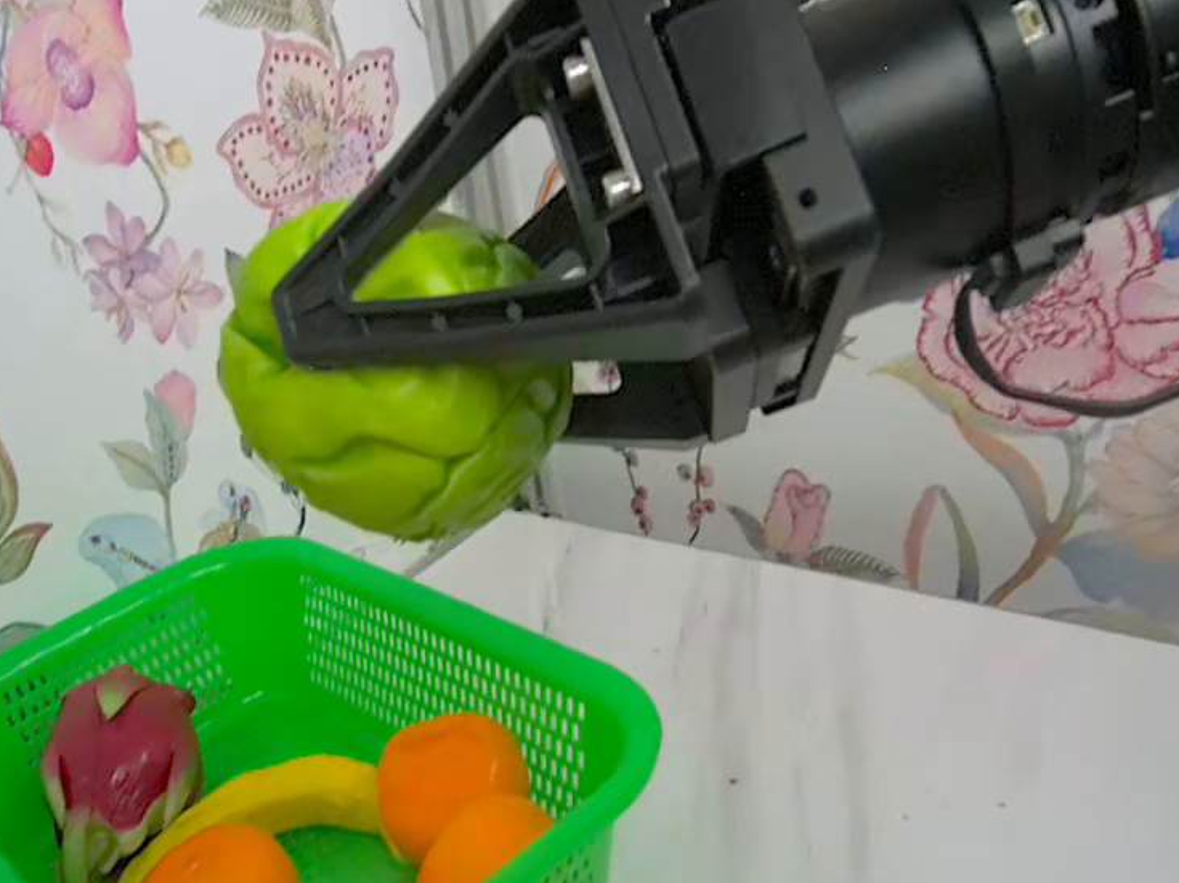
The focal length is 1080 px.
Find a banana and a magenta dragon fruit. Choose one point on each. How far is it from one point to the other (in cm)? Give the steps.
Banana: at (321, 792), depth ≈ 57.9 cm
Magenta dragon fruit: at (117, 765), depth ≈ 56.3 cm
Difference across the image ≈ 10.5 cm
Depth difference = 57.9 - 56.3 = 1.6 cm
Distance = sqrt(difference across the image^2 + depth difference^2) = sqrt(10.5^2 + 1.6^2) = 10.6 cm
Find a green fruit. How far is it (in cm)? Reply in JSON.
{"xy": [406, 451], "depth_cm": 21.1}
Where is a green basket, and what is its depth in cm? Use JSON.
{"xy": [321, 651], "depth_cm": 69.3}
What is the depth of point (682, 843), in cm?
54.5
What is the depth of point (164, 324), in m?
0.712
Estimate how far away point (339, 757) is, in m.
0.598
